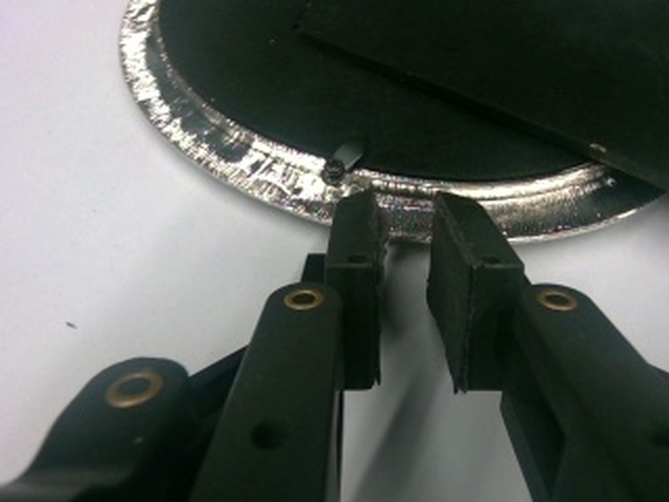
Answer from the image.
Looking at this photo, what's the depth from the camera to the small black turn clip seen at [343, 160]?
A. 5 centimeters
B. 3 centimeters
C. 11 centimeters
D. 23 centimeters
C
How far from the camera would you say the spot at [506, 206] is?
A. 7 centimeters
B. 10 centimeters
B
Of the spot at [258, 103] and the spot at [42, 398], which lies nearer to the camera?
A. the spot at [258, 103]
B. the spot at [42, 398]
B
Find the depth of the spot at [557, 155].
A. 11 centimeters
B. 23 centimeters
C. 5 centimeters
A
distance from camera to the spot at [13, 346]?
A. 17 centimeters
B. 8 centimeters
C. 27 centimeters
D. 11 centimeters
D
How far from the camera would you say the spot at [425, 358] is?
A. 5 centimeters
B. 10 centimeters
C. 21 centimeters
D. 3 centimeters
B
